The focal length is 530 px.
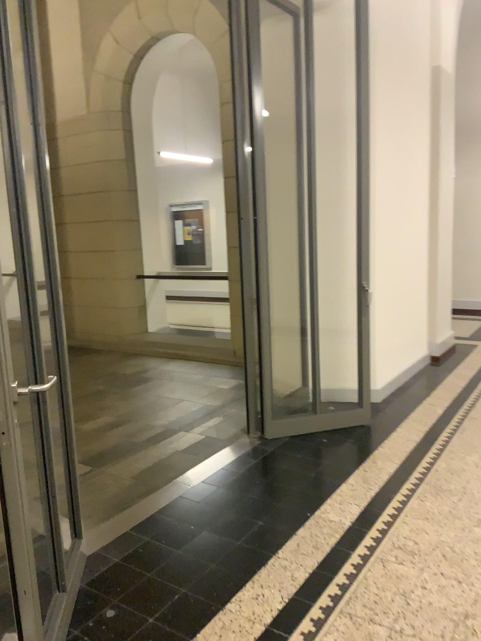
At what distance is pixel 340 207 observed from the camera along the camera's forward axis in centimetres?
429

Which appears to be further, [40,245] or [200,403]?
[200,403]

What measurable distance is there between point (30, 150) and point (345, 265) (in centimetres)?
300

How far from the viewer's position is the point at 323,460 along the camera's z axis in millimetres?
3391

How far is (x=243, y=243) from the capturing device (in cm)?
361

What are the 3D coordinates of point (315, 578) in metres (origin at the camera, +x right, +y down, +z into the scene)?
(0.32, 1.12, 2.26)

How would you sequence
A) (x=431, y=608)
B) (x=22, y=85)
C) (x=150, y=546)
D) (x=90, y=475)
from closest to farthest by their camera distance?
(x=22, y=85) → (x=431, y=608) → (x=150, y=546) → (x=90, y=475)

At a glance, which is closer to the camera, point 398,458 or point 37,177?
point 37,177

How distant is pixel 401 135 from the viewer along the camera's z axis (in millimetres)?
4566

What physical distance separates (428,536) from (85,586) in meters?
1.58

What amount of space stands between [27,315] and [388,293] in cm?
331

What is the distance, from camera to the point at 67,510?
2.18 m

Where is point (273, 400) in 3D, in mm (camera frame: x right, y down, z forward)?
(269, 699, 4273)

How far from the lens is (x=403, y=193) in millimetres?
4695

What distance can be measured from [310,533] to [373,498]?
495 mm

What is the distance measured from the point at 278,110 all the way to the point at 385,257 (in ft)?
4.90

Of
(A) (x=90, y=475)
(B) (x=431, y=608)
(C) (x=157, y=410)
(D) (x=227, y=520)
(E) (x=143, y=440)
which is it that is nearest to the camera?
(B) (x=431, y=608)

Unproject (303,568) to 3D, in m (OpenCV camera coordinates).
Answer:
(0.28, 1.11, 2.33)

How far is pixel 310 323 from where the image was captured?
4.46 meters

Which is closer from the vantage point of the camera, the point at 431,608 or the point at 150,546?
the point at 431,608

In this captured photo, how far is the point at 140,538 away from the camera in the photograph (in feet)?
8.54

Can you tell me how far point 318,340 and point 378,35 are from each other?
248cm

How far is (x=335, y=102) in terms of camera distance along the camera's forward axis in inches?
164
